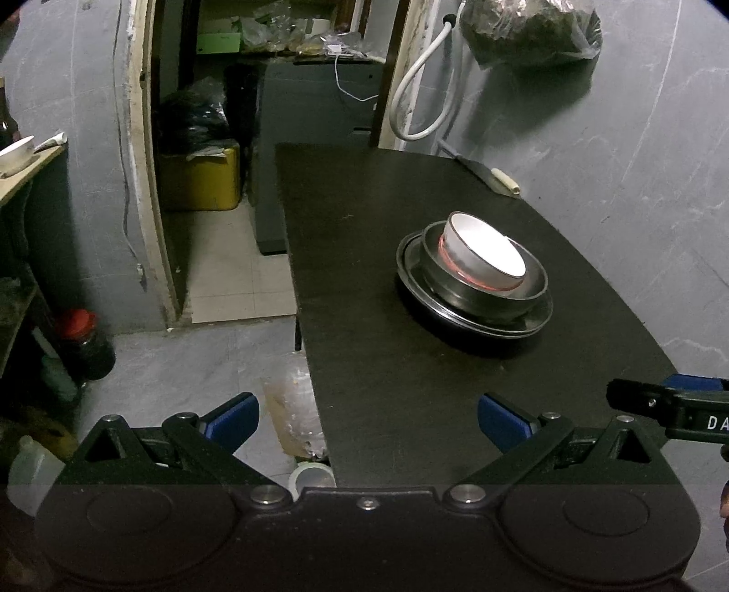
Q1. Estimate how far from the lens pixel column 207, row 259 is.
A1. 142.8 cm

Q2. Where in the image do you see a plastic bag, and how far from the camera (in cm)?
A2. column 296, row 419, 65.2 cm

Q3. Find a red-lidded jar. Give the pixel, then the depth in cm.
A3. column 84, row 339, 81.6 cm

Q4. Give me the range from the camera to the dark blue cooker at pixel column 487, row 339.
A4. dark blue cooker not found

